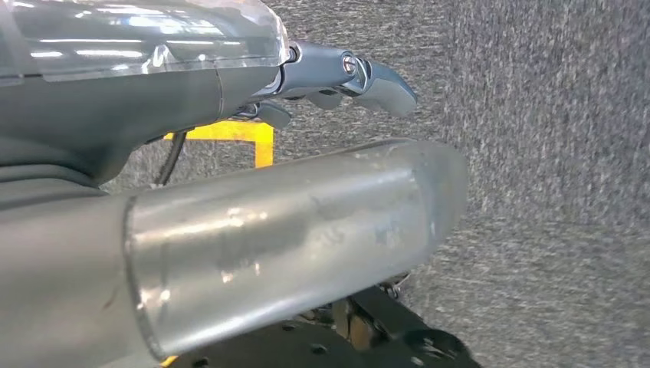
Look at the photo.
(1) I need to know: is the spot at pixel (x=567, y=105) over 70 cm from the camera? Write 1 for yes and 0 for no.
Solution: 0
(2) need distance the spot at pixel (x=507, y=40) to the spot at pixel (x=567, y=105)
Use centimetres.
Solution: about 8.1 cm
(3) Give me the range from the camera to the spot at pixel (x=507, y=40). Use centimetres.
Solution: about 30.5 cm
